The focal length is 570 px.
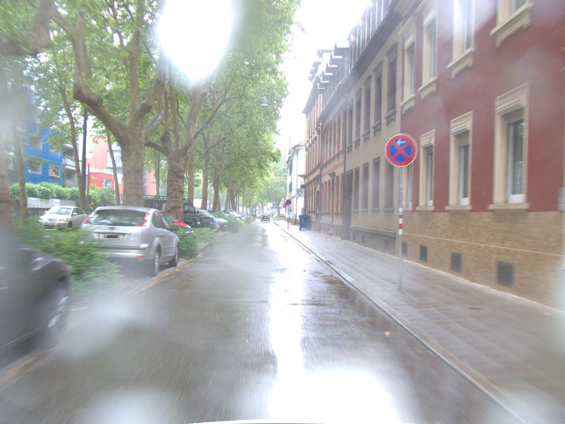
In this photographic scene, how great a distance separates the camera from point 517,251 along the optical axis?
32.6 ft

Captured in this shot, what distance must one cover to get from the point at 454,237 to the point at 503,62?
4.16 metres

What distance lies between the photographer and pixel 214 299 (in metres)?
9.37

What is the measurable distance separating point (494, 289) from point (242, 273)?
591cm

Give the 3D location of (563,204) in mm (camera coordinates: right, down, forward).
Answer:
(4226, -107, 8637)

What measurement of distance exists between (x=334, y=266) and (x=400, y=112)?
612cm

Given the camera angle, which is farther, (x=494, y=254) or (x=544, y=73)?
(x=494, y=254)

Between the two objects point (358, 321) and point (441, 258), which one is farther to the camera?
point (441, 258)

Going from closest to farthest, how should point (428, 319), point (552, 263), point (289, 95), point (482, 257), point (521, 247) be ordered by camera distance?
point (428, 319) → point (552, 263) → point (521, 247) → point (482, 257) → point (289, 95)

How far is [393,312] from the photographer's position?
8636mm

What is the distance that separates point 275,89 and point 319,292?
3599 cm

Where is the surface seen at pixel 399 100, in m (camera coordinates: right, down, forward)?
(3.99, -3.61, 19.49)

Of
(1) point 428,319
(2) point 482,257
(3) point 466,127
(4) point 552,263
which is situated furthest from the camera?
(3) point 466,127

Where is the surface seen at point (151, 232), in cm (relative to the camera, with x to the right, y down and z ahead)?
(-285, 42, 1237)

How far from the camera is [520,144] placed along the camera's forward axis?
10.8 meters

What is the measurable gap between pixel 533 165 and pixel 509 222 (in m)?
1.30

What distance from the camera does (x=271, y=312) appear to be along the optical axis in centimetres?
854

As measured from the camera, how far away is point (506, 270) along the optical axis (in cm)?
1036

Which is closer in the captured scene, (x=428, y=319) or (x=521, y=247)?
(x=428, y=319)

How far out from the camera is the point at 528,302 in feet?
29.2

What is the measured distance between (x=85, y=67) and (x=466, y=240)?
13159 mm

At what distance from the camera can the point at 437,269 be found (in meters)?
13.9

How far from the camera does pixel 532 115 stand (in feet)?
31.7
